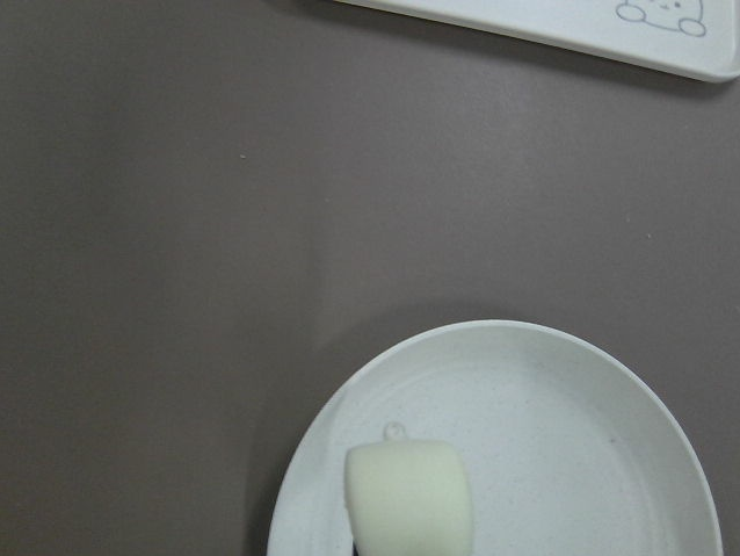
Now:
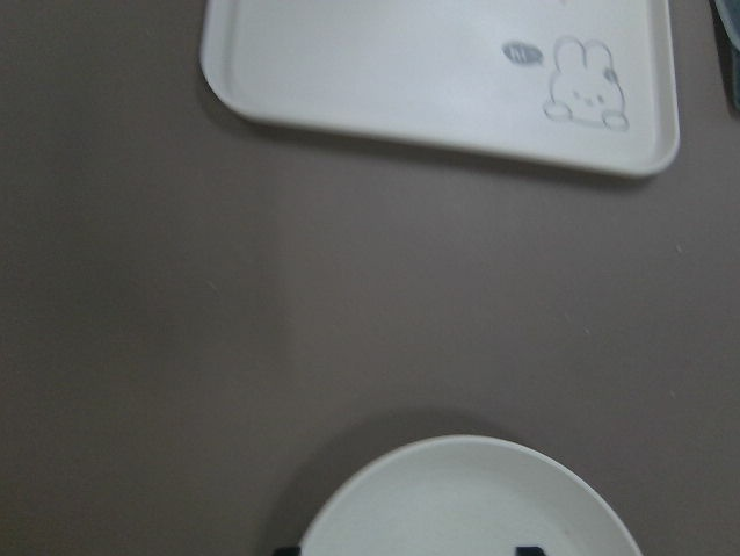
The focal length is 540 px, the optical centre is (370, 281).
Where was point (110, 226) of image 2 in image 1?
[154, 99]
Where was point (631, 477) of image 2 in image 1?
[703, 397]
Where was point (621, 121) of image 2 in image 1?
[698, 26]
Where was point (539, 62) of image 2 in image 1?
out of view
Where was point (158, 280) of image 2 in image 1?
[203, 157]
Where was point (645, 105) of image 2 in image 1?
[724, 11]
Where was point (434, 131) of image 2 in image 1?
[500, 22]
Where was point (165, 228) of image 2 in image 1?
[211, 104]
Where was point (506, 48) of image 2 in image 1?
out of view
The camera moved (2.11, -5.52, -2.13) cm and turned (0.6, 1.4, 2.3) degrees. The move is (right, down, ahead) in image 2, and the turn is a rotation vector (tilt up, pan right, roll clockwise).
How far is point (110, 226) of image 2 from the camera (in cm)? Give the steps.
In image 1: (154, 99)
Lens distortion: small
Without the rotation = (154, 99) rotated by (-0.6, -1.4, -2.3) degrees = (132, 113)
Shift in y = 113 - 226 = -113 px
Pixels from centre = 113 - 281 = -168 px
Depth = (focal length * move down - pixels from centre * move ahead) / shift = (540 * (-5.52) - (-168) * (-2.13)) / (-113) = (-2980.8 - 357.84) / (-113) = -3338.64 / (-113) = 29.5 cm
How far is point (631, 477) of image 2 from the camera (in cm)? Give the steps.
In image 1: (703, 397)
Lens distortion: small
Without the rotation = (703, 397) rotated by (-0.6, -1.4, -2.3) degrees = (690, 388)
Shift in y = 388 - 477 = -89 px
Pixels from centre = 388 - 281 = 107 px
Depth = (focal length * move down - pixels from centre * move ahead) / shift = (540 * (-5.52) - 107 * (-2.13)) / (-89) = (-2980.8 - (-227.91)) / (-89) = -2752.89 / (-89) = 30.9 cm
